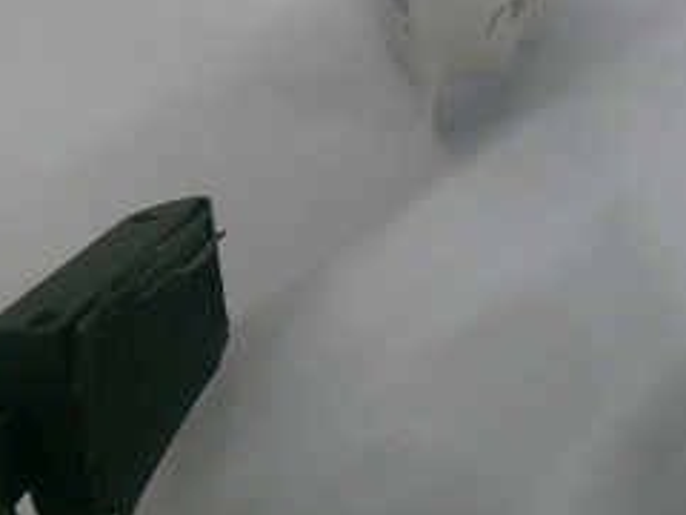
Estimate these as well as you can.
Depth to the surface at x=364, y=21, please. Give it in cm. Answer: 14.5 cm.
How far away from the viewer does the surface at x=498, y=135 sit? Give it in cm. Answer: 13.0 cm.
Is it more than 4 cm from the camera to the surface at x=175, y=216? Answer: Yes.
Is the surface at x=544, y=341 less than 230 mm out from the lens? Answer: Yes.
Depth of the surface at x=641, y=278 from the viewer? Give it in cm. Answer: 11.4 cm.
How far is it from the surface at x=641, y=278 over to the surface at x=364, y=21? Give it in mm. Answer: 85 mm.
